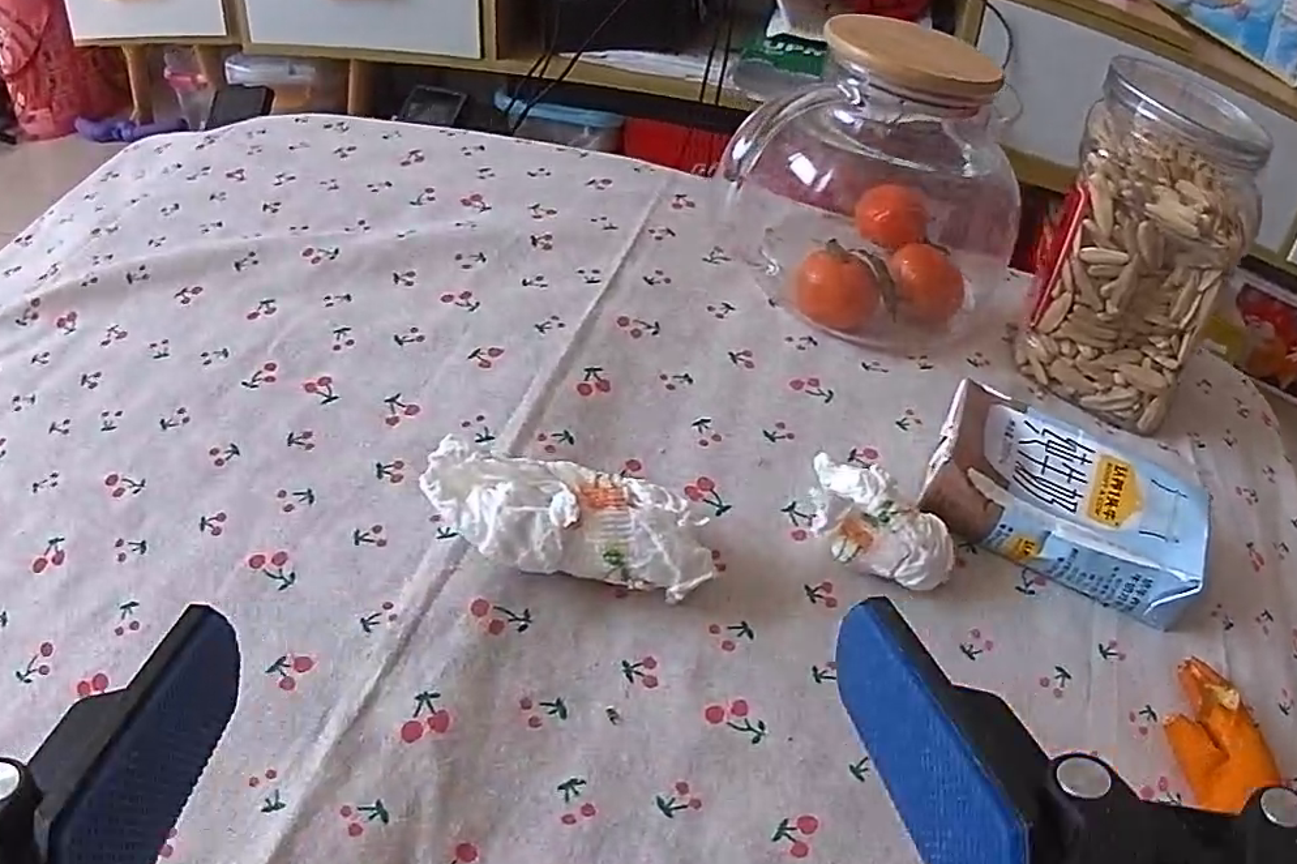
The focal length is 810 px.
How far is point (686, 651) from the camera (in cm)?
23.6
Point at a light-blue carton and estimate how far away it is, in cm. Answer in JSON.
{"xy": [1077, 510], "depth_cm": 24.1}
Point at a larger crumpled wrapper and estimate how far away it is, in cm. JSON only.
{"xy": [569, 521], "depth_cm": 23.9}
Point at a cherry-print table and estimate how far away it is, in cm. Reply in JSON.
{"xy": [294, 317], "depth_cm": 34.8}
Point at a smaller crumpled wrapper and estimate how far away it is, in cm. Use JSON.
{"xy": [880, 521], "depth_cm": 24.1}
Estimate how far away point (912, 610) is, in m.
0.243
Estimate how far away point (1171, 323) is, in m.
0.268
